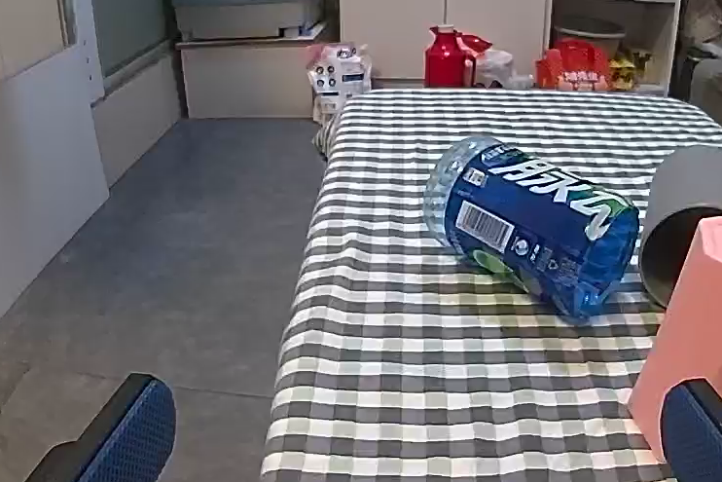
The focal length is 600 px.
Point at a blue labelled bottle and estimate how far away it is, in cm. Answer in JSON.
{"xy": [531, 228], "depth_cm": 29.8}
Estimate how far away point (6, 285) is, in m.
1.06
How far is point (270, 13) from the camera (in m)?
1.85
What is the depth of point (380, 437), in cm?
24.3
